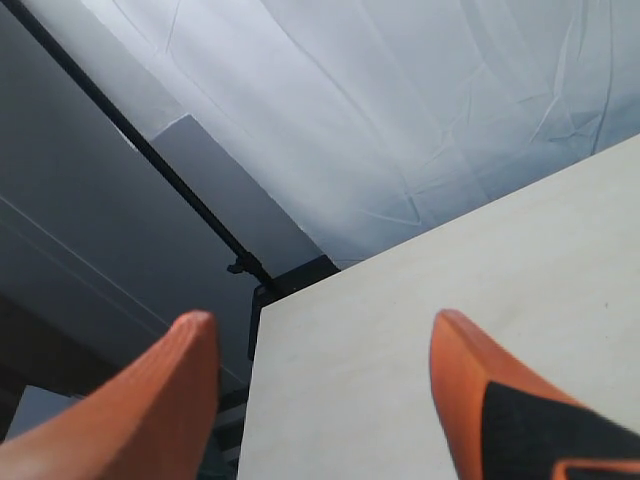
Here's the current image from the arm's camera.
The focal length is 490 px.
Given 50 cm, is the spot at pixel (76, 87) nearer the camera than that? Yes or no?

No.

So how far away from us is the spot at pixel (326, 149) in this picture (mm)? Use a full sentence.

The z-distance from the camera to the spot at pixel (326, 149) is 779 mm.

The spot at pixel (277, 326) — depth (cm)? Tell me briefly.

The spot at pixel (277, 326) sits 82.8 cm from the camera.

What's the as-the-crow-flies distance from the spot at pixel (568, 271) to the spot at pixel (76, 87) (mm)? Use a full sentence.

The distance separating the spot at pixel (568, 271) and the spot at pixel (76, 87) is roughly 809 mm.

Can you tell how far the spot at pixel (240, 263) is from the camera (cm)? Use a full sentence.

The spot at pixel (240, 263) is at a depth of 91.1 cm.

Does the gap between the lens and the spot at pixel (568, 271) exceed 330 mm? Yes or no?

Yes.

